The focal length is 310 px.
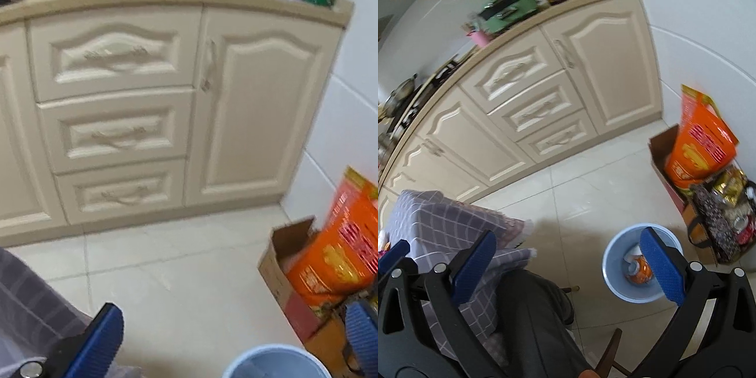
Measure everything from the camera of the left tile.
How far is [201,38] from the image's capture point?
687 mm

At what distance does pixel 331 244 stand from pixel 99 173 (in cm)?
68.3

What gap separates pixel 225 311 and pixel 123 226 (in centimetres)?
45.4

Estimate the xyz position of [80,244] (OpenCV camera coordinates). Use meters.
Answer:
(-0.381, 0.182, 1.028)

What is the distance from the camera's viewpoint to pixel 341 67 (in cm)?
77.4

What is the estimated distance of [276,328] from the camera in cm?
85.5

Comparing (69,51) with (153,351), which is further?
(153,351)

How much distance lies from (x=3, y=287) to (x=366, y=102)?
85.2 centimetres

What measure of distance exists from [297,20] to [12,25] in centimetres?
68.3

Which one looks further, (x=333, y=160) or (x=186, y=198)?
(x=186, y=198)

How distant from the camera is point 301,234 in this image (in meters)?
0.94

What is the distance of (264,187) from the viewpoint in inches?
43.90

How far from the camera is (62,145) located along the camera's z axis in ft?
2.59

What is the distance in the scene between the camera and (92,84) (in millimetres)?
701

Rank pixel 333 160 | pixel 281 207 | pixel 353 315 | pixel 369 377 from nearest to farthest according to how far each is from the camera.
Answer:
pixel 369 377
pixel 353 315
pixel 333 160
pixel 281 207

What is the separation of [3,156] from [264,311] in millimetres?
897

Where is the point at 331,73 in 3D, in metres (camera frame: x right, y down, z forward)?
(0.414, -0.359, 0.822)

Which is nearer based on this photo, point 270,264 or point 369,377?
point 369,377

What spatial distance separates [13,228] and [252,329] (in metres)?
0.83

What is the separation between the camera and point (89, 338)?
3.37 inches

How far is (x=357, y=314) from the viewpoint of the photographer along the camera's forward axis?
0.09 metres

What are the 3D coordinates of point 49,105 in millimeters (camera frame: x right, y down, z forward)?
(-349, -210, 703)

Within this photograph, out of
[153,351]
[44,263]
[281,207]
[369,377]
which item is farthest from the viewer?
[281,207]
